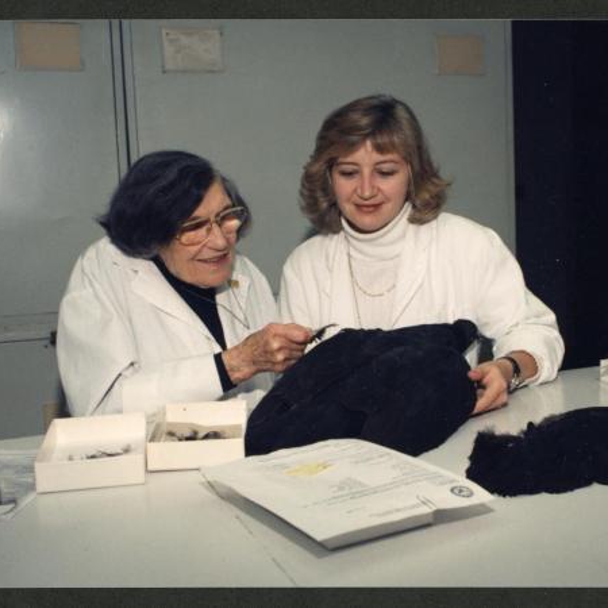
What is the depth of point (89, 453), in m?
1.133
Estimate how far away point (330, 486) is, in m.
0.923
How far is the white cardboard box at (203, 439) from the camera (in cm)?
116.6
